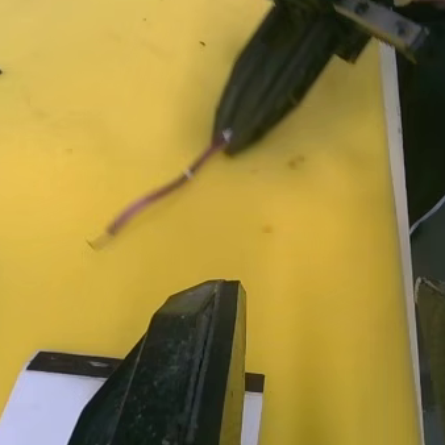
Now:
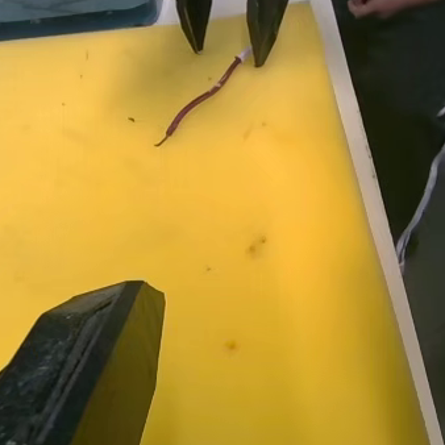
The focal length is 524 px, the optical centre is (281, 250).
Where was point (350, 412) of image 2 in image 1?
[351, 293]
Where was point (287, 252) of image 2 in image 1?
[321, 171]
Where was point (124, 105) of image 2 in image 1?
[197, 30]
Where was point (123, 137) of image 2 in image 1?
[194, 57]
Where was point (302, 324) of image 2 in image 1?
[324, 226]
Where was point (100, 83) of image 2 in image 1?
[178, 8]
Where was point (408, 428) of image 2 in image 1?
[393, 311]
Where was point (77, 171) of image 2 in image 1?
[153, 78]
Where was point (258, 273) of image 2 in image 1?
[295, 183]
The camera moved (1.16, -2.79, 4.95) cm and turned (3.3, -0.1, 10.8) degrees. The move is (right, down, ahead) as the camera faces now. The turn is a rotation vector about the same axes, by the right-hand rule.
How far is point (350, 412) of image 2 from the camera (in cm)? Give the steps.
Match in image 1: (351, 293)
Lens distortion: small
Corrected for the turn = (351, 293) rotated by (-3.3, 0.1, -10.8) degrees = (362, 309)
Parallax in y = 309 - 412 = -103 px
Pixels from centre = 309 - 250 = 59 px
Depth = (focal length · move down - pixels from centre · move ahead) / parallax = (524 · (-2.79) - 59 · 4.95) / (-103) = (-1461.96 - 292.05) / (-103) = -1754.01 / (-103) = 17.0 cm
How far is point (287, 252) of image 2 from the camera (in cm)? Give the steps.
Match in image 1: (321, 171)
Lens distortion: small
Corrected for the turn = (321, 171) rotated by (-3.3, 0.1, -10.8) degrees = (309, 195)
Parallax in y = 195 - 252 = -57 px
Pixels from centre = 195 - 250 = -55 px
Depth = (focal length · move down - pixels from centre · move ahead) / parallax = (524 · (-2.79) - (-55) · 4.95) / (-57) = (-1461.96 - (-272.25)) / (-57) = -1189.71 / (-57) = 20.9 cm
